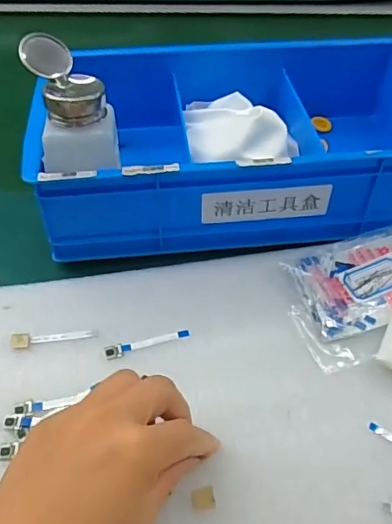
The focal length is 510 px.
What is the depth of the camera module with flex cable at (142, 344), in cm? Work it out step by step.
Endpoints: (104, 354), (190, 332)
Actual size ≈ 6.2 cm
Size in the image = √((190 − 104)² + (354 − 332)²) = 89 px
Distance = focal length × actual size ÷ size in the image = 510 × 6.2 ÷ 89 = 35.5 cm
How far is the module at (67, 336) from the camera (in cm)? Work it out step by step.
Endpoints: (9, 340), (94, 336)
Actual size ≈ 6.0 cm
Size in the image = √((94 − 9)² + (340 − 336)²) = 85 px
Distance = focal length × actual size ÷ size in the image = 510 × 6.0 ÷ 85 = 36.0 cm
